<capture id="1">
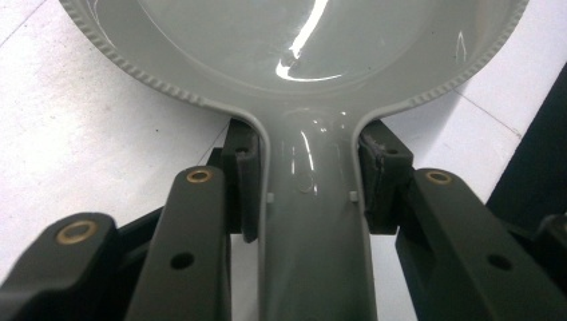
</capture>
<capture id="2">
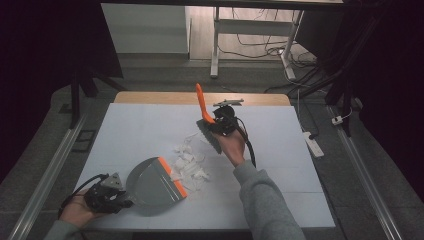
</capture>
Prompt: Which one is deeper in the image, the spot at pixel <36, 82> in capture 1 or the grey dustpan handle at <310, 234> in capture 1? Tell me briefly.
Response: The spot at pixel <36, 82> in capture 1 is more distant.

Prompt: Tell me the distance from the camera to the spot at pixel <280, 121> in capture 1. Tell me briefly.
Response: 3.9 in, roughly.

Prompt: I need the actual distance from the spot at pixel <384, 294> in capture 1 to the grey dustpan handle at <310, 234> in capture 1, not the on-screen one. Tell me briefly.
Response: About 2.0 in apart.

